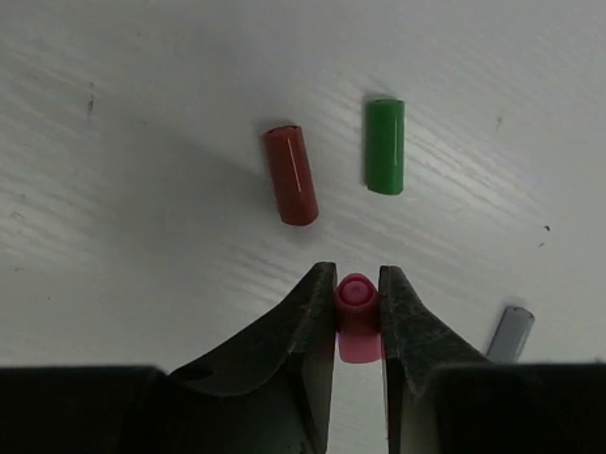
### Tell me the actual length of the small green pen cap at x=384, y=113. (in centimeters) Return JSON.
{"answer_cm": 3.2}

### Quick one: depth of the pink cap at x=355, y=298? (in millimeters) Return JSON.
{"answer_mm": 137}

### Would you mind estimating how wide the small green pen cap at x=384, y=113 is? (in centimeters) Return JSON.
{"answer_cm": 1.2}

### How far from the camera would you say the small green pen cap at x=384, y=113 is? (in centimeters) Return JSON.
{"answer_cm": 16.4}

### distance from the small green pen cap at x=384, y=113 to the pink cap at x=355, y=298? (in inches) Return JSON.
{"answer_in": 2.4}

